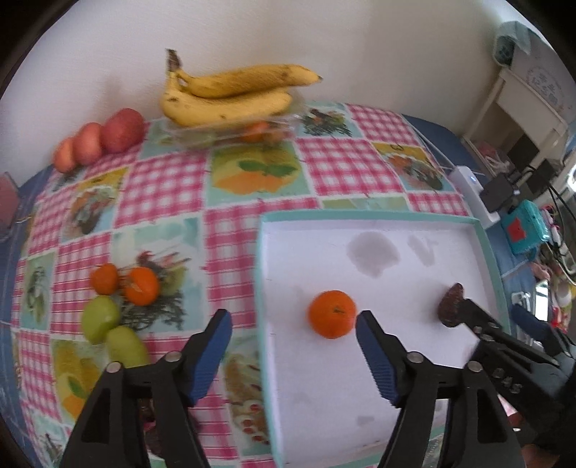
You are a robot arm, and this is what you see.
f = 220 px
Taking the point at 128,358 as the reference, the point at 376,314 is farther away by 65 millimeters.
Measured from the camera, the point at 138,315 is 173 millimeters away.
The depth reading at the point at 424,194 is 260 millimeters.
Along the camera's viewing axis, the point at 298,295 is 194 millimeters out.
